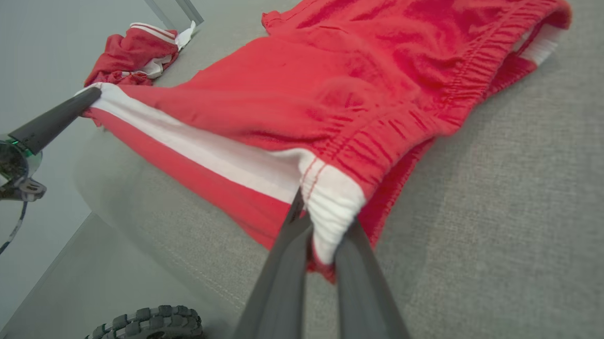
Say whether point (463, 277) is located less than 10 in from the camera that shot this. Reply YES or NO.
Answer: YES
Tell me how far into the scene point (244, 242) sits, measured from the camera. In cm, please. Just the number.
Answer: 19.4
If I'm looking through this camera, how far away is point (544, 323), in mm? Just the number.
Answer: 99
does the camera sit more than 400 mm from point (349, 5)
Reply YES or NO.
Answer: NO
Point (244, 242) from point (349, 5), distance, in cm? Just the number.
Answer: 24.0
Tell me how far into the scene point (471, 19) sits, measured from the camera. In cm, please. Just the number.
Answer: 15.7
